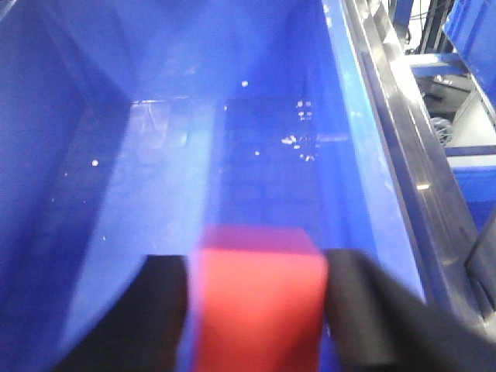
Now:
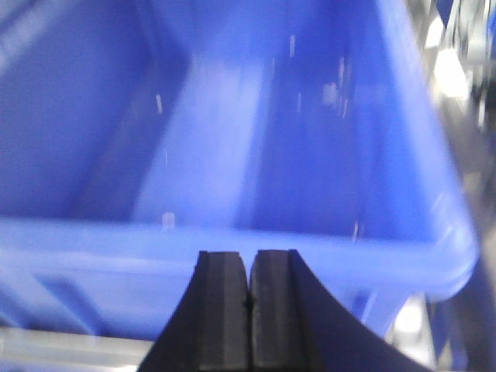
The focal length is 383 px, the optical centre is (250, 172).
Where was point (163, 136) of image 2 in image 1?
[102, 207]
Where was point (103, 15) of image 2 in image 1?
[13, 74]
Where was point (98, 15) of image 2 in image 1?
[6, 76]
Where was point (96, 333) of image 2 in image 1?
out of view
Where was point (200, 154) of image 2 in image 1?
[146, 231]
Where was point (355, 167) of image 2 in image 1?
[322, 237]
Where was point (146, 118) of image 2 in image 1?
[81, 184]
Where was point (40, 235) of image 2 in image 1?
out of view
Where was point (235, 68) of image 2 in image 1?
[182, 109]
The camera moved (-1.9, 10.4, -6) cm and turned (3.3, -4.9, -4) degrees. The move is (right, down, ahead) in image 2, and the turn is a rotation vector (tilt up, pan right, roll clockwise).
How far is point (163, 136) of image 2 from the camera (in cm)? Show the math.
Match in image 1: (102, 207)
Lens distortion: small
Without the rotation = (102, 207) rotated by (-3.3, 4.9, 4) degrees = (135, 219)
Shift in y = 219 - 136 = 83 px
Pixels from centre = 219 - 172 = 47 px
Depth = (focal length * move down - pixels from centre * move ahead) / shift = (383 * 10.4 - 47 * (-6)) / 83 = (3983.2 - (-282)) / 83 = 4265.2 / 83 = 51.4 cm
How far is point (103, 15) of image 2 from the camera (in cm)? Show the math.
Match in image 1: (13, 74)
Lens distortion: small
Without the rotation = (13, 74) rotated by (-3.3, 4.9, 4) degrees = (65, 87)
Shift in y = 87 - 15 = 72 px
Pixels from centre = 87 - 172 = -85 px
Depth = (focal length * move down - pixels from centre * move ahead) / shift = (383 * 10.4 - (-85) * (-6)) / 72 = (3983.2 - 510) / 72 = 3473.2 / 72 = 48.2 cm
